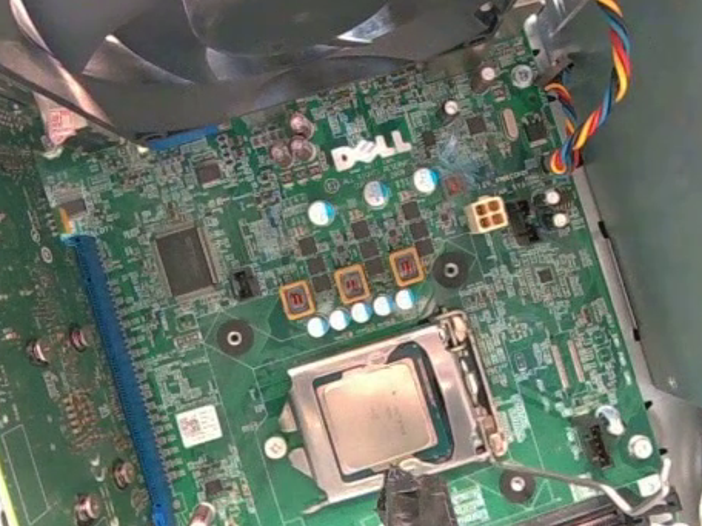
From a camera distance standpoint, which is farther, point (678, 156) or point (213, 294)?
point (213, 294)

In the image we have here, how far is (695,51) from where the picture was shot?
5.35 inches

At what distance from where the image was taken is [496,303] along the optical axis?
0.205m

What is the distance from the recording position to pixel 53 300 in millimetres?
172

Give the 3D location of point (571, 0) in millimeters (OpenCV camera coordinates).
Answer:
(68, -81, 181)

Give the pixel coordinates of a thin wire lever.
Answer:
(582, 482)

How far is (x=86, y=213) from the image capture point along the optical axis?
20.5 cm

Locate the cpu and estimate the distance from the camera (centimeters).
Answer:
(373, 412), 19.8 centimeters

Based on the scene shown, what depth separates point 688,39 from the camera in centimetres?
13.6

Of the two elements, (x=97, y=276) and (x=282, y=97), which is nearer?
(x=282, y=97)

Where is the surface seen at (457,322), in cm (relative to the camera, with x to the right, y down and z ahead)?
(3.5, 1.9, 20.0)

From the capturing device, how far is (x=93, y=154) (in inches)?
8.05

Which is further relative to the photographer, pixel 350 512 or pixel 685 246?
pixel 350 512

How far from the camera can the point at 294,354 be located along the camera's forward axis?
0.672 ft

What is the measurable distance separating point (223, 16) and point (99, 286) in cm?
12.6

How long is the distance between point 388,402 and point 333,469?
1.12 inches

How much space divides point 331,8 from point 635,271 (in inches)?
5.90

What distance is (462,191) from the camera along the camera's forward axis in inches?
8.05

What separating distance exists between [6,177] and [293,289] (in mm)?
87

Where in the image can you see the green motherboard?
(393,251)
